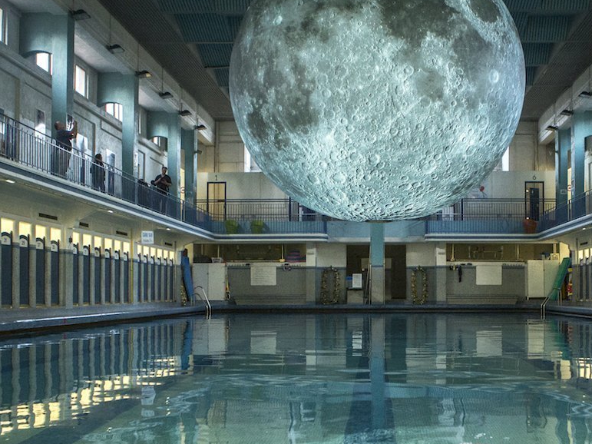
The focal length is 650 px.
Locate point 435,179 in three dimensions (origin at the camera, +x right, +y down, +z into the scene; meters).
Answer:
(0.65, -0.20, 2.98)

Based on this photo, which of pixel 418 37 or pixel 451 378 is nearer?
pixel 418 37

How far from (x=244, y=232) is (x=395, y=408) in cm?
2790

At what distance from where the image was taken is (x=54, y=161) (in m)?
19.7

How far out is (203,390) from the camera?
558cm

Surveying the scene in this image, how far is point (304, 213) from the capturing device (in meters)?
33.3

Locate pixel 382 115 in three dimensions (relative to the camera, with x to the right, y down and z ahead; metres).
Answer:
(0.37, -0.45, 2.77)

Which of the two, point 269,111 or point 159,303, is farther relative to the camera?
point 159,303

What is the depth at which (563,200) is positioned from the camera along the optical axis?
96.2 ft

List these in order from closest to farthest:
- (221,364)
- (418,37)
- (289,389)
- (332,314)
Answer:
(418,37) → (289,389) → (221,364) → (332,314)

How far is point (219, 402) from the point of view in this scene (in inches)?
195

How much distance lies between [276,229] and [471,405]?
90.0 feet

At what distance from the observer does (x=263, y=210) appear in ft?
115

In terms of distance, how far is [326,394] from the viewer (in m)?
5.28

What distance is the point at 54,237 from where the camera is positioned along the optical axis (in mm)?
20981

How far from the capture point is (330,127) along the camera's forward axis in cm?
284

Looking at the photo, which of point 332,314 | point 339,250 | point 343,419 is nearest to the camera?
point 343,419

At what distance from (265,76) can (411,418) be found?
2.42 m

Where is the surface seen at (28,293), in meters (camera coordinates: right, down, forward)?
(-7.48, 2.06, 19.58)

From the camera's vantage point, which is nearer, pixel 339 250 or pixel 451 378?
pixel 451 378

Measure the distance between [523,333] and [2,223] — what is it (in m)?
13.5

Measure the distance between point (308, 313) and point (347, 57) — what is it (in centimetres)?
2425

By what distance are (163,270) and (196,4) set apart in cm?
1371
